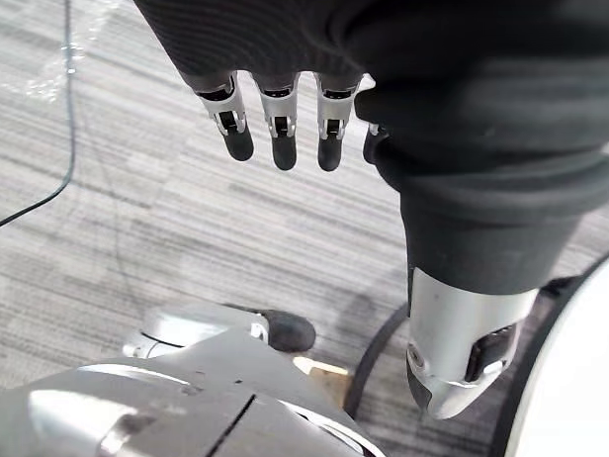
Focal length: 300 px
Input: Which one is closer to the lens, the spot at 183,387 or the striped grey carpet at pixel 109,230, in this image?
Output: the spot at 183,387
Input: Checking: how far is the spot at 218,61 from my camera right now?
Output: 93 millimeters
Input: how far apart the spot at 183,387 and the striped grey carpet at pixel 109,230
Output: 570 millimeters
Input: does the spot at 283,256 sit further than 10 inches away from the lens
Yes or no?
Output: yes
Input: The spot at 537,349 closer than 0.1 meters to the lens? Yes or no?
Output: no
